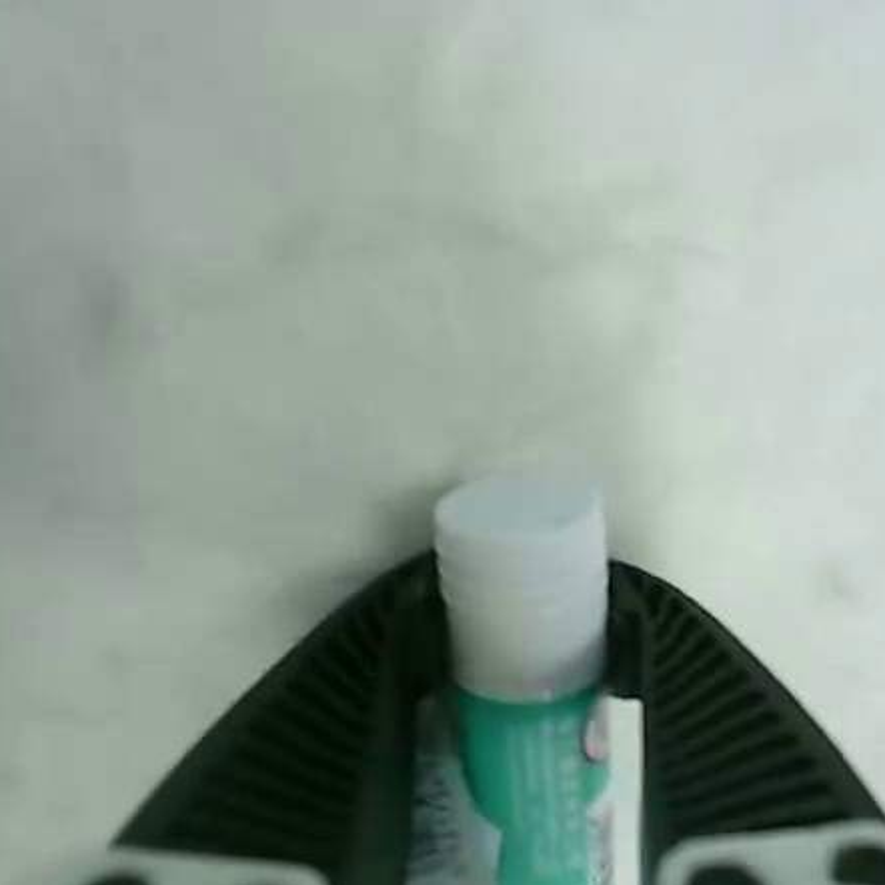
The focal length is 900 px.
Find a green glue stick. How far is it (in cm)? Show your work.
Position in the image: (521, 541)
Edge pixels: (454, 720), (606, 717)
Span in the image = √((606 − 454)² + (720 − 717)²) = 152 px
True span ≈ 2.1 cm
Depth = focal length × true span ÷ span in the image = 900 × 2.1 ÷ 152 = 12.4 cm
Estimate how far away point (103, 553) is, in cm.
13.4
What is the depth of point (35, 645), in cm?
13.7
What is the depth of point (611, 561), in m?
0.137
